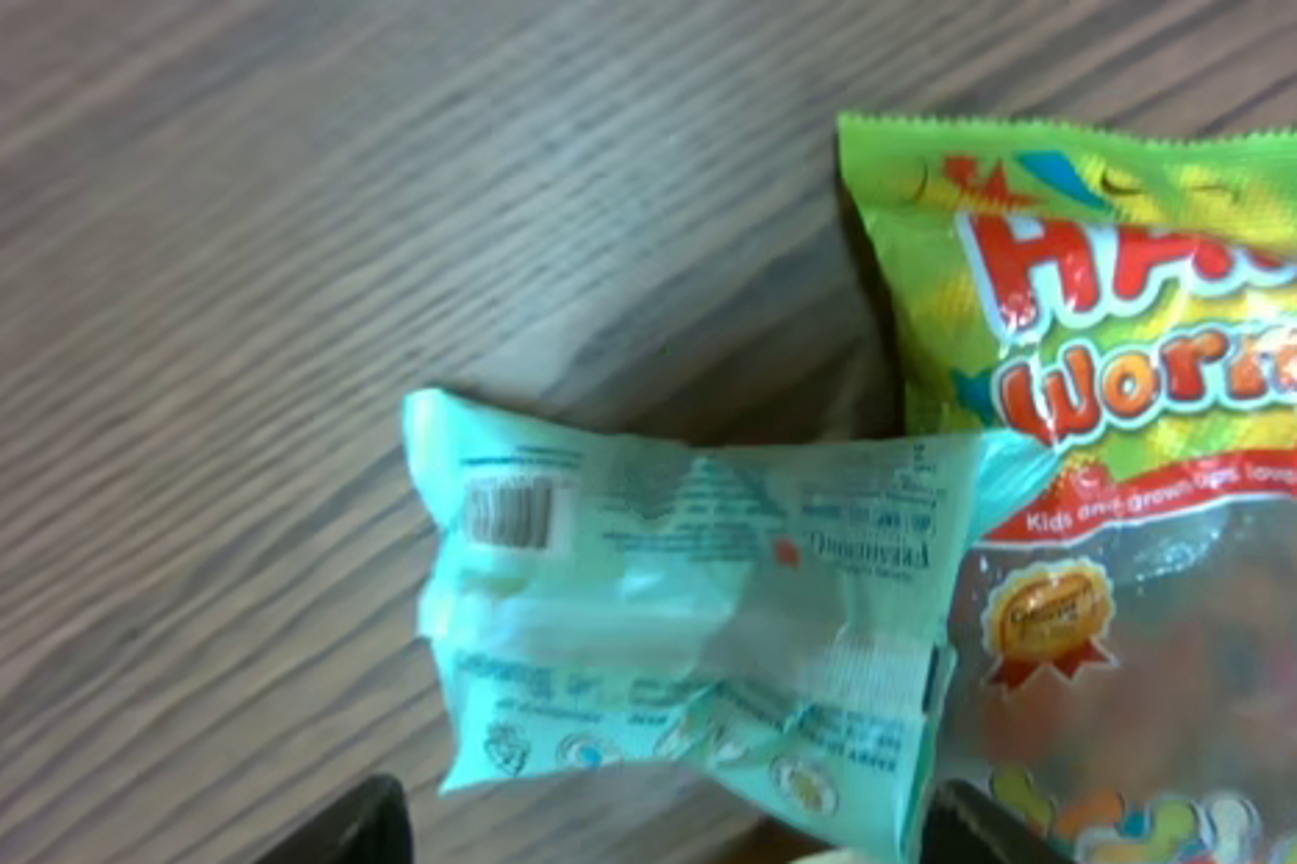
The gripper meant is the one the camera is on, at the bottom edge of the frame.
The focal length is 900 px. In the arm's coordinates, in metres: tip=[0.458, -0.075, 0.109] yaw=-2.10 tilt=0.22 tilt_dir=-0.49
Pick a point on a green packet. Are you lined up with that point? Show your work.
Green packet: at (690, 595)
Where the gripper would land: (667, 604)
Error right in the picture ≈ 0.003 m
Error up in the picture ≈ 0.002 m
Picture right, in the arm's axes = (cos(yaw), sin(yaw)) = (cos(-2.10), sin(-2.10)) = (-0.505, -0.863)
Picture up, in the arm's axes = (-sin(yaw), cos(yaw)) = (0.863, -0.505)
Move = error right × picture right + error up × picture up = 0.003 × (-0.505, -0.863) + 0.002 × (0.863, -0.505) = (0.000, -0.004) m
New position = tip + move = (0.458, -0.075) + (0.000, -0.004) = (0.458, -0.079) m
Distance to move = √(0.000² + (-0.004)²) = 0.004 m
Lined up (within 0.02 m)? 0.004 < 0.02, so yes
